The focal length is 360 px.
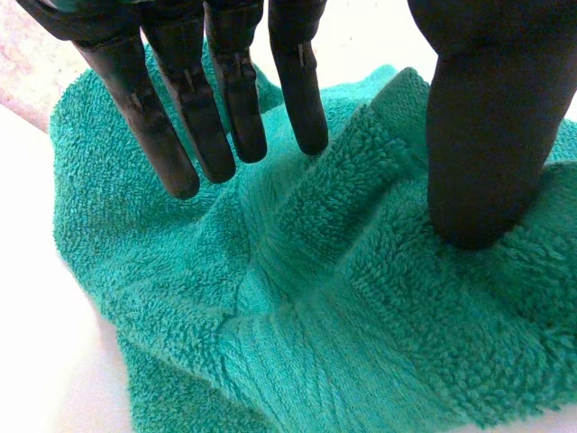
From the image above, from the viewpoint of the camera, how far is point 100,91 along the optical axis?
187 mm

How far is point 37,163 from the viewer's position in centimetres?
33.3

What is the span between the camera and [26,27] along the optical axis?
15.13 inches

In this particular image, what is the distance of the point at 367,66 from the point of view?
0.34 m

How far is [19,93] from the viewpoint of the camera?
1.304 feet

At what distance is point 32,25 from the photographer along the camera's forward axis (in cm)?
38.6
